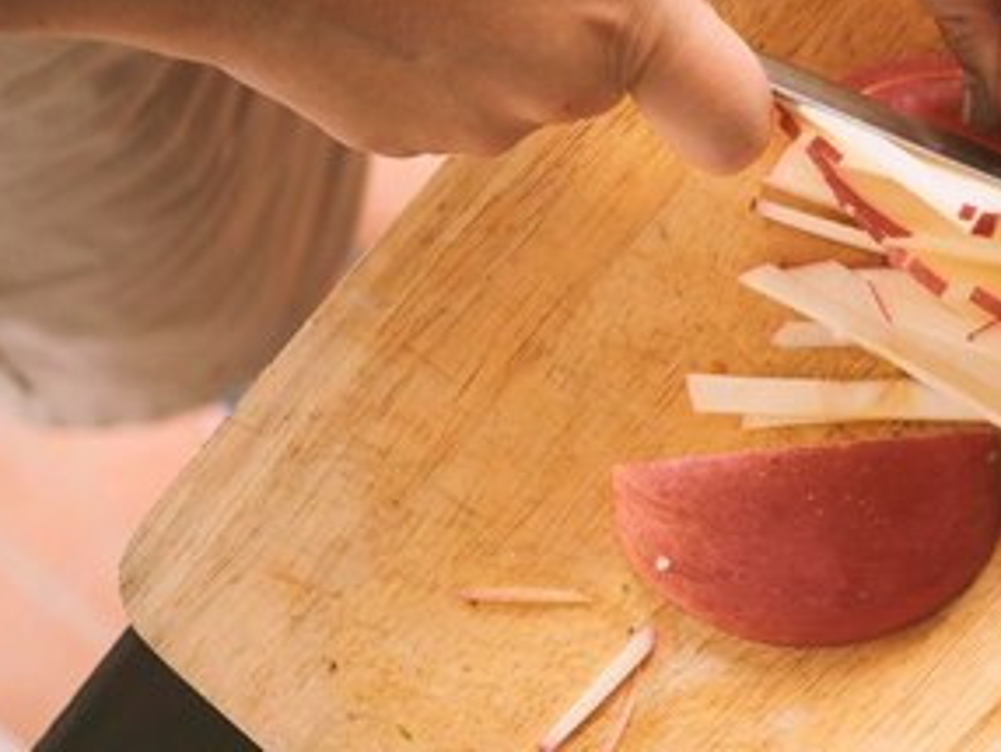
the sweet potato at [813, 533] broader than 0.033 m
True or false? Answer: True
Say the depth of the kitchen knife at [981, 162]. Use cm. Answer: About 76.1 cm
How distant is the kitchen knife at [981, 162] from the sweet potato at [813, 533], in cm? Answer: About 10.7 cm
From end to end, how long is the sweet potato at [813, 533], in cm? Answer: About 9.4 cm
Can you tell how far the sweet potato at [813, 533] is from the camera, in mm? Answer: About 792 mm
